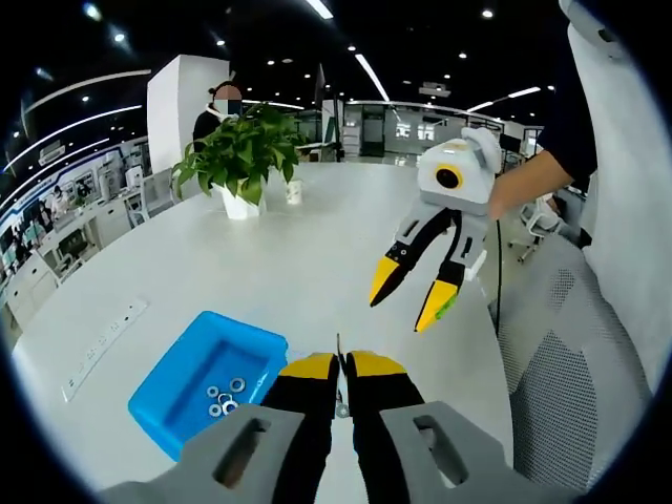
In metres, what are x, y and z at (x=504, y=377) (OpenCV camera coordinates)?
(0.201, 0.152, 0.183)

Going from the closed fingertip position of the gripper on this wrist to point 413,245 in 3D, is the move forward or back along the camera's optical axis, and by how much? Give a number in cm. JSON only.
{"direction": "forward", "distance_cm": 9.7}

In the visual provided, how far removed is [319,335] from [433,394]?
15.7cm

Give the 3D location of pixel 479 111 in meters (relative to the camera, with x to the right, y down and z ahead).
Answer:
(3.706, -3.771, 4.140)

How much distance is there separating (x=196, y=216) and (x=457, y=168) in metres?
0.809

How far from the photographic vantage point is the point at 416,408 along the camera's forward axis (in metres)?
0.054

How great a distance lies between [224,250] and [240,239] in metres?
0.057

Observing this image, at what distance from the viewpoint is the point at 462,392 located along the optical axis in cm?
18.2

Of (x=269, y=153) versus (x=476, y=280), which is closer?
(x=476, y=280)

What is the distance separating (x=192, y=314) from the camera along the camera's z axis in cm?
28.5

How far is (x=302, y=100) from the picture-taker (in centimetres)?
441.1

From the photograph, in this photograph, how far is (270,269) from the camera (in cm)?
39.8

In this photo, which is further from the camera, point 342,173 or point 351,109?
point 351,109

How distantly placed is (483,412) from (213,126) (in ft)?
5.430

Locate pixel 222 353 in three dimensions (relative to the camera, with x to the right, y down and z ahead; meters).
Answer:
(-0.149, 0.126, 0.231)

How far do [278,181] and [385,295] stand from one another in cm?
104.5

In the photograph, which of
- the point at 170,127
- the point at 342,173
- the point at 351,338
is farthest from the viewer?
the point at 170,127

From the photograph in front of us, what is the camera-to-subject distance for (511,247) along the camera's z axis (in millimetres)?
2051

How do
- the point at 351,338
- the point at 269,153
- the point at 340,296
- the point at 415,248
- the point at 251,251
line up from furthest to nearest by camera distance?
the point at 269,153 → the point at 251,251 → the point at 340,296 → the point at 351,338 → the point at 415,248

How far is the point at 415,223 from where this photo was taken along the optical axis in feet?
0.734

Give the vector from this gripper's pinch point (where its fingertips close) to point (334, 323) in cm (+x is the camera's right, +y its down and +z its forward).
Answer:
(-1.1, 3.6, 17.0)

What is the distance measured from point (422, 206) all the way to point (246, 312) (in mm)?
278

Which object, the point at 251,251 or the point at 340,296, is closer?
the point at 340,296

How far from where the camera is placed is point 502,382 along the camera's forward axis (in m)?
0.178

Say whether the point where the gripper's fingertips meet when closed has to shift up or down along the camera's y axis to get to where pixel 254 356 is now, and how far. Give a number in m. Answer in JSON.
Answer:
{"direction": "down", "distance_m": 0.065}

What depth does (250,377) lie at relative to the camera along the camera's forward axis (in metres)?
0.207

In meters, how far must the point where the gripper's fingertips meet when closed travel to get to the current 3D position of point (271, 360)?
0.100
